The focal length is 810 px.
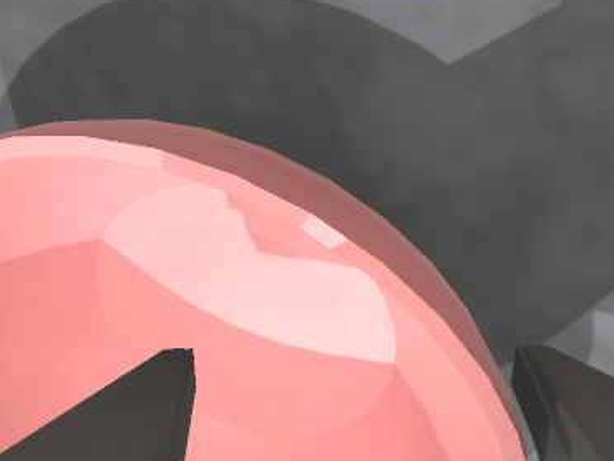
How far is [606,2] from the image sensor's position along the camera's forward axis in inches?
4.65

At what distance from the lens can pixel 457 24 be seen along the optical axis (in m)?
0.126

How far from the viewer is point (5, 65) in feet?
0.516

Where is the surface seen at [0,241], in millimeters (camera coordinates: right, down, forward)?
(-61, 2, 160)

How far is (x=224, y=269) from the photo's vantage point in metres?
0.164

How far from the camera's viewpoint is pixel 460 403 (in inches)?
5.82

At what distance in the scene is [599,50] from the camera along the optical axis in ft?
0.400

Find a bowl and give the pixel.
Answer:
(268, 317)

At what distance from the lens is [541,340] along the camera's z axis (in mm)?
155

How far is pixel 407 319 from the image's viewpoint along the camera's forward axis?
152mm
